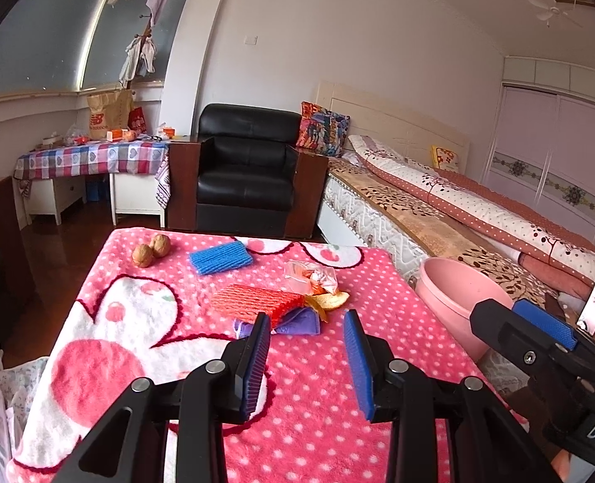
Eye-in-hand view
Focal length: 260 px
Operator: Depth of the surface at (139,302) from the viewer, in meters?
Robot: 0.266 m.
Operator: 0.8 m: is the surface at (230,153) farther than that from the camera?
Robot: Yes.
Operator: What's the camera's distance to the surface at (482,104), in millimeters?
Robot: 2066 mm.
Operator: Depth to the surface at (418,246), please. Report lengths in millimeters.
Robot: 736 mm.
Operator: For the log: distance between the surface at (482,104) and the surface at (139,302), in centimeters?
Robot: 337.5 cm.
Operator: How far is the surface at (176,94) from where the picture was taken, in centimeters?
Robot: 154.1 cm.
